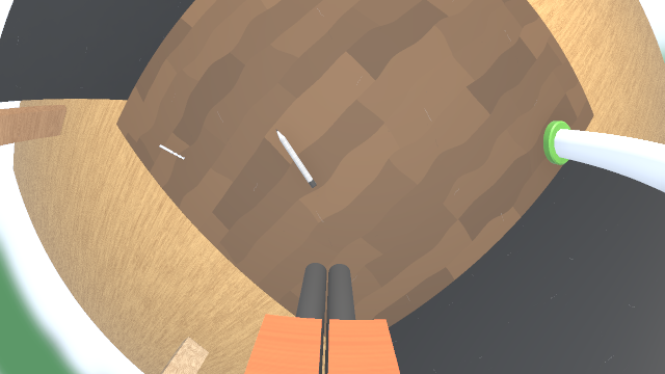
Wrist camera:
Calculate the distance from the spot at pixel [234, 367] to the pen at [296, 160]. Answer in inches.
94.6 inches
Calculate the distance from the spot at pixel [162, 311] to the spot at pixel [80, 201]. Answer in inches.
54.8 inches
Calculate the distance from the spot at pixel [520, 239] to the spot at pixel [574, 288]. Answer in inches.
8.7 inches
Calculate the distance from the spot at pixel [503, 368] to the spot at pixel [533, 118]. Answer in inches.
18.5 inches
